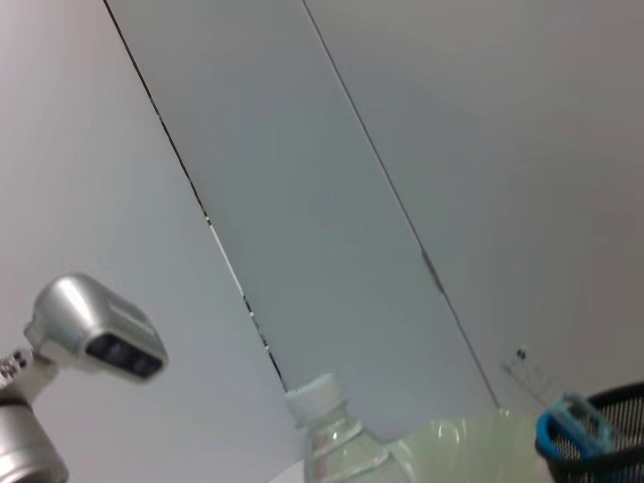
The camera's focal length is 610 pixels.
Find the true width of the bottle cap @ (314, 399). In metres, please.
0.019 metres
